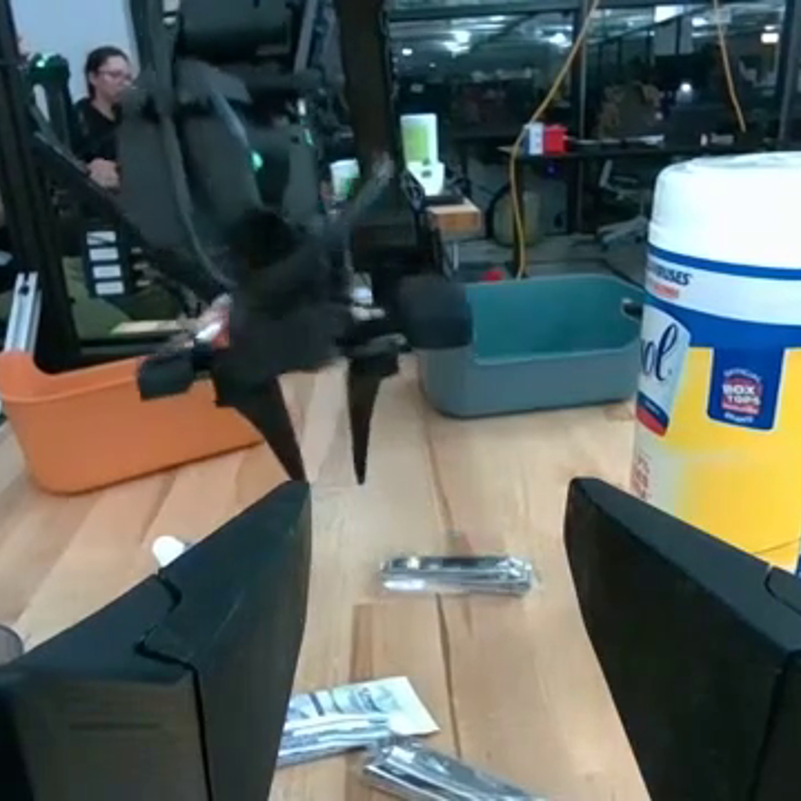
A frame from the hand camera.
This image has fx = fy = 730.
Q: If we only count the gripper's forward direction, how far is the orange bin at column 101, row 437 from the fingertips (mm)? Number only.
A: 366
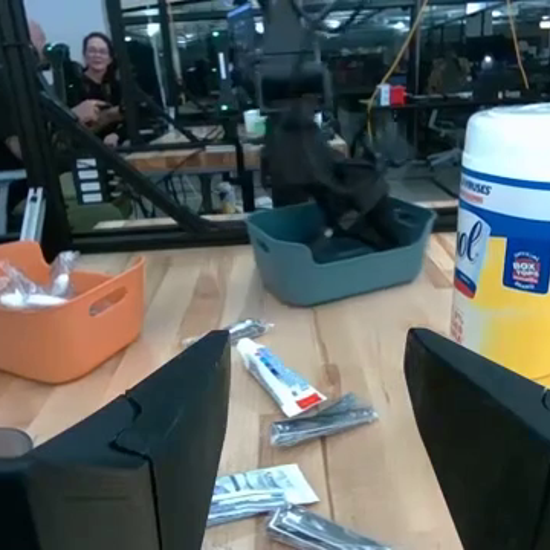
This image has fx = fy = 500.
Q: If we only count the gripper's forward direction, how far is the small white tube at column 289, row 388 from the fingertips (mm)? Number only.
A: 237
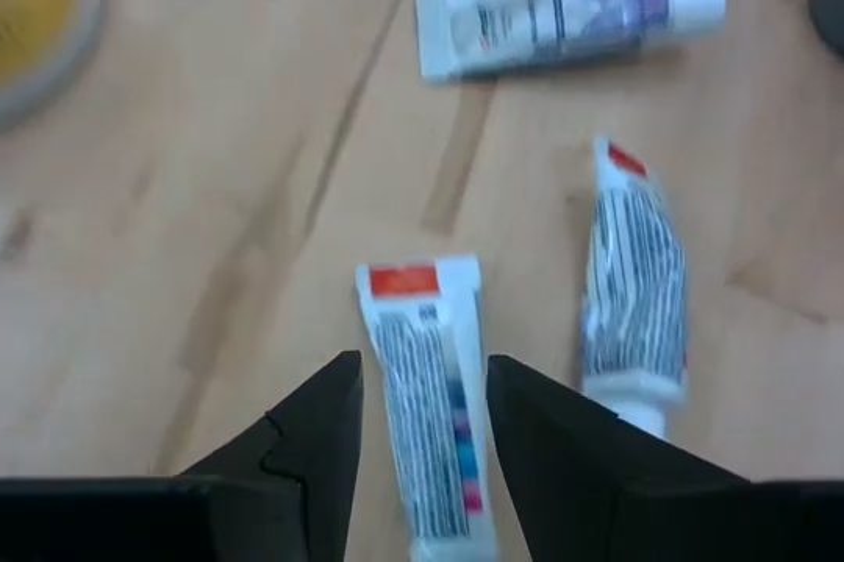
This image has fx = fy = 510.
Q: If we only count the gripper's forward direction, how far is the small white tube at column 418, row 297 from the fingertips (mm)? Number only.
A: 40
